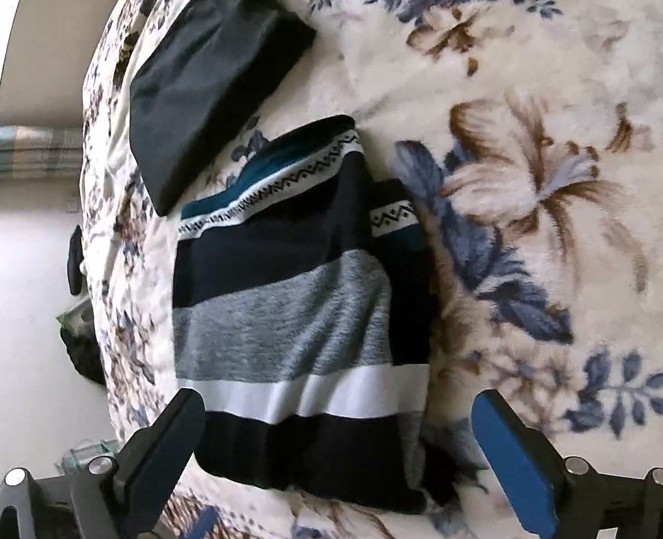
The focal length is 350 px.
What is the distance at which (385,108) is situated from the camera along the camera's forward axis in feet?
0.830

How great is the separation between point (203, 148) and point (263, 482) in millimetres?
356

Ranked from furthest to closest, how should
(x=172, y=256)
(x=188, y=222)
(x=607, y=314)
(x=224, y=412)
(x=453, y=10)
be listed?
(x=172, y=256)
(x=188, y=222)
(x=224, y=412)
(x=453, y=10)
(x=607, y=314)

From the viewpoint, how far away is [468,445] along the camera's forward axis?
0.688 feet

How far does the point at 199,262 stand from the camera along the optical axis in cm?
32.8

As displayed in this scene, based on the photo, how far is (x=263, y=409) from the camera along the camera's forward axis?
241 millimetres

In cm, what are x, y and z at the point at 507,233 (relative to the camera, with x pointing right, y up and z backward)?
(11.2, 2.5, -20.0)

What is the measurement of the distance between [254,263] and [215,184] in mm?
167

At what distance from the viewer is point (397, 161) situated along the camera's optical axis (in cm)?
25.0

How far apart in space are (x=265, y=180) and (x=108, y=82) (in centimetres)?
89.0

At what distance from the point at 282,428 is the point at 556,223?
0.234 m

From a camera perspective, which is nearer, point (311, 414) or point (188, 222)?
point (311, 414)

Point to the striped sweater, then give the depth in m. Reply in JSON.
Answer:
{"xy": [284, 318], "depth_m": 0.240}

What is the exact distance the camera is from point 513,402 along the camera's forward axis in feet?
0.633

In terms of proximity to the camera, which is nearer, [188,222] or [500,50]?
[500,50]

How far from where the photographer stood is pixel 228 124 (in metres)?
0.349

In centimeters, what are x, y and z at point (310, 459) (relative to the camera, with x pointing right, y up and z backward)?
(-1.5, -13.5, -22.0)

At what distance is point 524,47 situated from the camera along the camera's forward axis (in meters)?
0.176
